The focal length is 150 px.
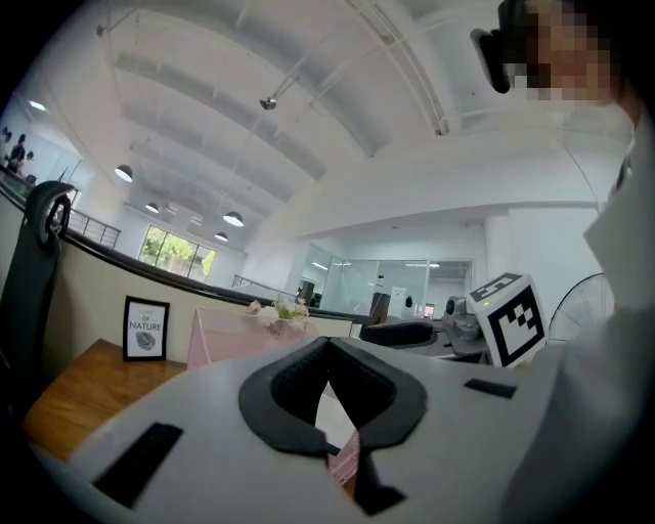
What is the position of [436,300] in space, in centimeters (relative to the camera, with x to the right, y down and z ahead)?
(276.3, 101.2, 344.7)

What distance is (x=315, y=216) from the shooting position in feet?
9.59

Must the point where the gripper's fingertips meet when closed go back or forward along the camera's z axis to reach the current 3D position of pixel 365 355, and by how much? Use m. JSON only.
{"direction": "back", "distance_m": 0.030}

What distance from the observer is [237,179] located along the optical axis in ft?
11.67

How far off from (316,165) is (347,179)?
989 mm

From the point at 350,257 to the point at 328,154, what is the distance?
9.065 ft

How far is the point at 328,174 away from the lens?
3.19 meters

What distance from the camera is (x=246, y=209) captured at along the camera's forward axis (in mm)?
4663

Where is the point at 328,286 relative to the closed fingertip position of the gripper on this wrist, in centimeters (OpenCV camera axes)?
(-3.0, 64.0, 412.6)

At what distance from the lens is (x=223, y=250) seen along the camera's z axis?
202.19 inches

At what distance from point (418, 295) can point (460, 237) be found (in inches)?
59.28

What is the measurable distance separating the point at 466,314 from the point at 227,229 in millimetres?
6540

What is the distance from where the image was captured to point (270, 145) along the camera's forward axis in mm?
2560

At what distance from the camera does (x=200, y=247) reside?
4583mm

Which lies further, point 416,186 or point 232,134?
point 232,134

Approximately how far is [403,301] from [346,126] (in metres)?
3.45

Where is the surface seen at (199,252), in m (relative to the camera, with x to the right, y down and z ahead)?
(-4.609, -0.313, 4.557)

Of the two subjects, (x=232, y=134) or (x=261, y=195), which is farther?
(x=261, y=195)

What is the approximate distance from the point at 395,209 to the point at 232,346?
193.4cm

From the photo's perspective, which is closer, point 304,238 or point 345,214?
point 345,214

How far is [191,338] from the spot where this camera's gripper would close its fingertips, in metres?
0.32

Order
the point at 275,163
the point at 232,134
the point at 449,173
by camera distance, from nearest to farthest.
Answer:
the point at 449,173
the point at 232,134
the point at 275,163

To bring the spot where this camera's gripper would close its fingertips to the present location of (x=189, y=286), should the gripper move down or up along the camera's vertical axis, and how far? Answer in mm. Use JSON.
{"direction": "down", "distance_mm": 39}

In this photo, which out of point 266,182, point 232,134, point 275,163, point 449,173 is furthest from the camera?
point 266,182

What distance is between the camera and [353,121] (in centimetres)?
191.8

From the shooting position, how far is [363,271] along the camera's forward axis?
4.05 meters

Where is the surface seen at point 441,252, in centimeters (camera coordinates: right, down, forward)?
(238.4, -18.6, 285.1)
